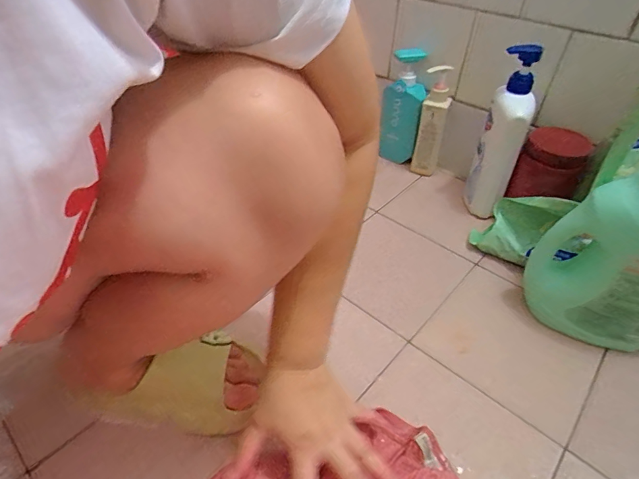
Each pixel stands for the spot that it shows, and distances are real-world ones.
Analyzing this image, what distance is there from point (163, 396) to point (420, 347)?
0.312 metres

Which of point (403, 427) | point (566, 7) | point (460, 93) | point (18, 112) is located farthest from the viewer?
point (460, 93)

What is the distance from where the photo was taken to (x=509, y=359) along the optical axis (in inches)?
19.86

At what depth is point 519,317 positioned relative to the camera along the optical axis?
553 millimetres

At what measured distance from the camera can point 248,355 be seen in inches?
18.38

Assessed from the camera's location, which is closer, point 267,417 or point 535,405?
point 267,417

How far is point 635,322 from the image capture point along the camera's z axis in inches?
18.47

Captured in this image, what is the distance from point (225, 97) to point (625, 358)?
579 millimetres

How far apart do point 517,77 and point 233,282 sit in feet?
1.818

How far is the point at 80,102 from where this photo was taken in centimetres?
12.4

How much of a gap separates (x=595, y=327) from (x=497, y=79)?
1.240ft

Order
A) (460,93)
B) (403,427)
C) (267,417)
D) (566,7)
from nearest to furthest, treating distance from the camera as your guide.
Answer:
(267,417) → (403,427) → (566,7) → (460,93)

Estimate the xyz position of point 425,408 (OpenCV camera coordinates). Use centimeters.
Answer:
(12.0, 19.2, 44.8)

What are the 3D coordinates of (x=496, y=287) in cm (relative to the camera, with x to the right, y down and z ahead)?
(26.4, 7.1, 59.2)

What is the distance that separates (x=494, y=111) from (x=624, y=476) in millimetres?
495

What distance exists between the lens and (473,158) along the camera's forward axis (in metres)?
0.676

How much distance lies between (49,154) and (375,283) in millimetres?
504

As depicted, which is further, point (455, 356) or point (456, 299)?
point (456, 299)

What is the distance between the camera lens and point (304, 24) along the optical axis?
194 mm

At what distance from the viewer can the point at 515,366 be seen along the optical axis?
496 mm

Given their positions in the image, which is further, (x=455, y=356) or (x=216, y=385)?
(x=455, y=356)

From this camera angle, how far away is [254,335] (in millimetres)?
518

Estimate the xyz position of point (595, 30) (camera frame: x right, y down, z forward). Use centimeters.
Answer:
(38.7, -29.3, 55.6)
